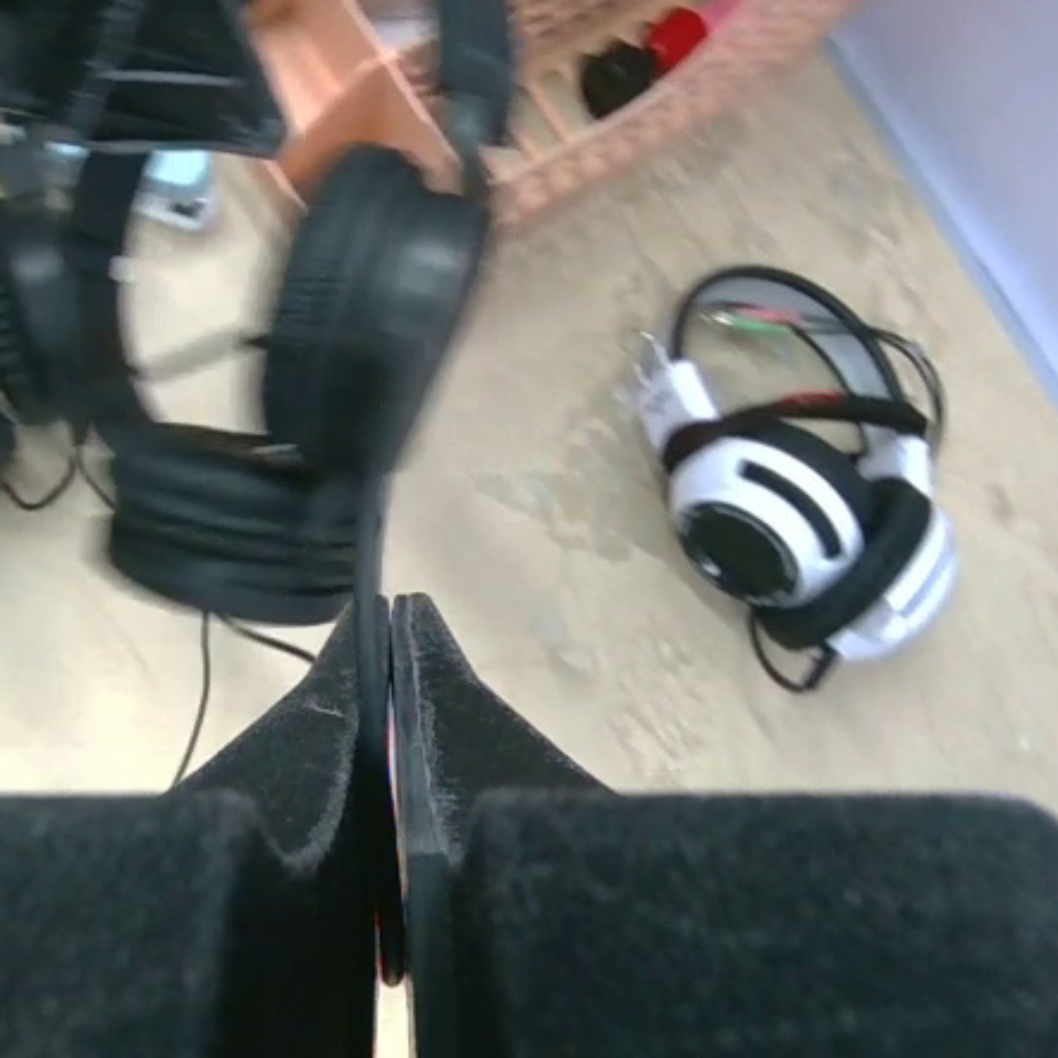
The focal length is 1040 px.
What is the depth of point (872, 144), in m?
0.635
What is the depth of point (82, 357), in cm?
45.0
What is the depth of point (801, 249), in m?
0.613
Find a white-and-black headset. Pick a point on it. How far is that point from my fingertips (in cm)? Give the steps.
Where the fingertips would meet: pixel (390, 608), depth ≈ 15.0 cm
White-and-black headset: pixel (815, 526), depth ≈ 48.3 cm
Ahead = object depth − fingertip depth = 48.3 − 15.0 = 33.3 cm
Right of the fingertips ≈ 19.5 cm
Down from the fingertips ≈ -0.4 cm
Straight-line distance = √(ahead² + right² + down²) = √(33.3² + 19.5² + (-0.4)²) = 38.6 cm
